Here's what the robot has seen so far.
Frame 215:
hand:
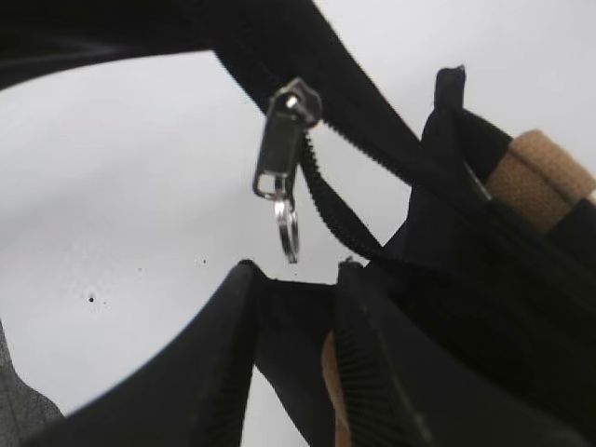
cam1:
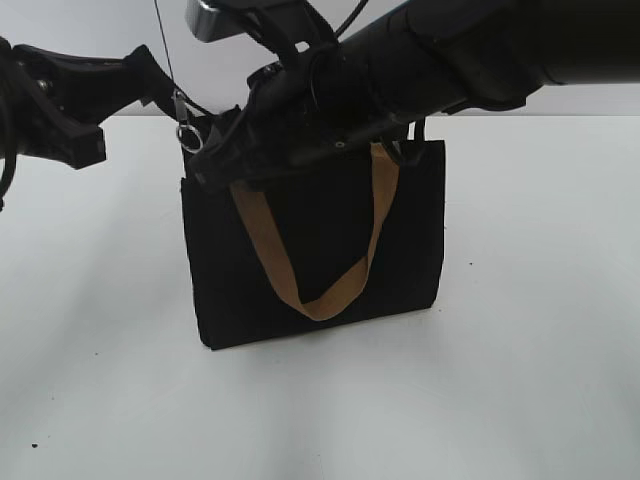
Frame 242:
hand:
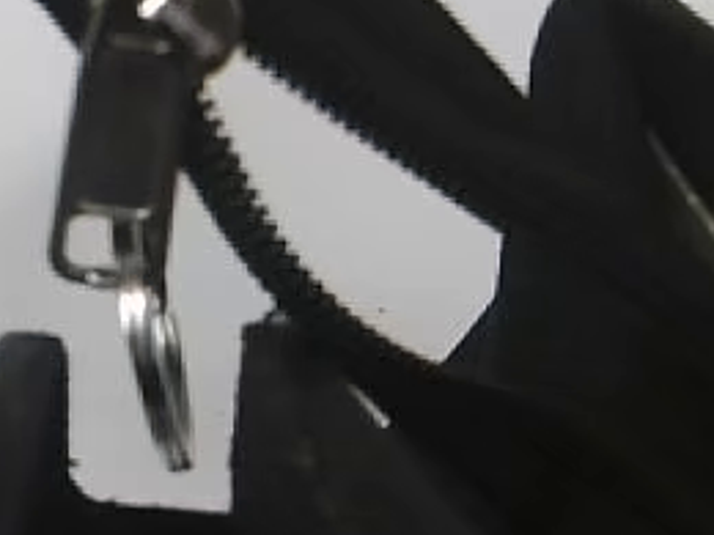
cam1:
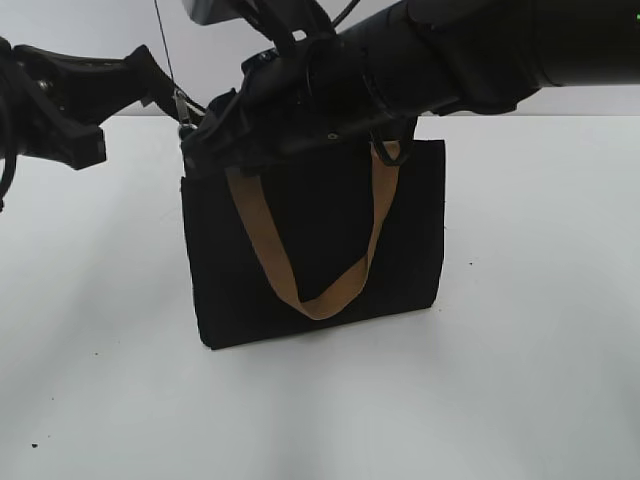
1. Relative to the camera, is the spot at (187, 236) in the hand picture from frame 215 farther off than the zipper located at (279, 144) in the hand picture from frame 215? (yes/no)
Yes.
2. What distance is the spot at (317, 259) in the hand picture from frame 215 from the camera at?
32.7 cm.
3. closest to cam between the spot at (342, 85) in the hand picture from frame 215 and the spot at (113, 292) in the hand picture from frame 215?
The spot at (342, 85) in the hand picture from frame 215.
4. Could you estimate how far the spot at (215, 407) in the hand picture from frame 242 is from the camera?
33.5 cm.
